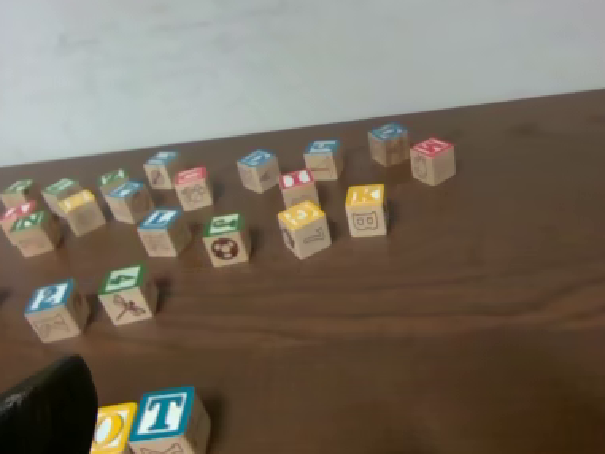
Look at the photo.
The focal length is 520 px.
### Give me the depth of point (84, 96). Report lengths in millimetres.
Roughly 649 mm

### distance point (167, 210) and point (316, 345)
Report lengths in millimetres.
Roughly 199 mm

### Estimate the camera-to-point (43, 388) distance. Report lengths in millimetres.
Roughly 84 mm

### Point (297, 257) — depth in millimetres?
Roughly 416 mm

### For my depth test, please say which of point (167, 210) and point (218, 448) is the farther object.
Point (167, 210)

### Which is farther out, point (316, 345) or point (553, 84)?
Point (553, 84)

